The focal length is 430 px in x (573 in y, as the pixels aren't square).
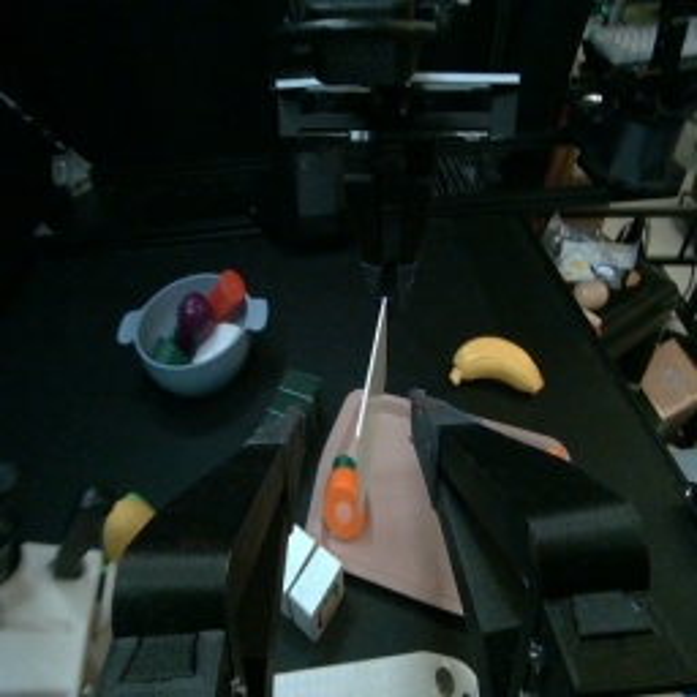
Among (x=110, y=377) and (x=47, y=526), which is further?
(x=110, y=377)

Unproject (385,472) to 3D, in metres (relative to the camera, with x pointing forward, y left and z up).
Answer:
(0.440, -0.036, -0.093)

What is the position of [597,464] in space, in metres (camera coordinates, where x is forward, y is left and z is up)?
(0.445, -0.260, -0.089)

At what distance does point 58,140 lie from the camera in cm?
83.6

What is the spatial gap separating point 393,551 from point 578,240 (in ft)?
3.04

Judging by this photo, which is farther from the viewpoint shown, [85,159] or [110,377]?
[85,159]

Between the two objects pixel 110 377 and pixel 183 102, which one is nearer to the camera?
pixel 110 377

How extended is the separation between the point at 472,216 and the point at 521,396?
1.103ft

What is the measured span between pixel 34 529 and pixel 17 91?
2.069 feet

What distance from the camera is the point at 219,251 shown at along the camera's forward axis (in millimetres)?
701

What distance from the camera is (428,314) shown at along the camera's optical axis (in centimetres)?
59.8

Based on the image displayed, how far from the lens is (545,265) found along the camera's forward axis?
66.2 centimetres

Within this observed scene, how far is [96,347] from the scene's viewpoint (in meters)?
0.57

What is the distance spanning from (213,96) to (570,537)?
35.75 inches

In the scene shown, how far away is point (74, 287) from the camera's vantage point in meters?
0.65

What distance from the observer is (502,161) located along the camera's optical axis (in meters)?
0.93

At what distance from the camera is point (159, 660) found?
0.07m

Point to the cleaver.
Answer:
(371, 382)
